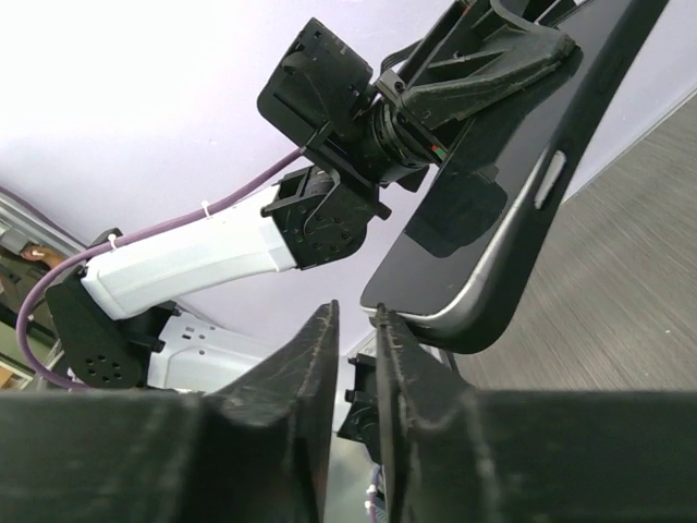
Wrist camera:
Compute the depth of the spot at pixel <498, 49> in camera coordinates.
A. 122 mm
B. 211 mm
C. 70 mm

B.

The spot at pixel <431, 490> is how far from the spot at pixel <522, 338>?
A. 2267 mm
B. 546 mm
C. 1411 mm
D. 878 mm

B.

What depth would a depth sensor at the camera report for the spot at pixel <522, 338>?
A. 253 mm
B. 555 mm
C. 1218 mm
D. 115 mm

B.

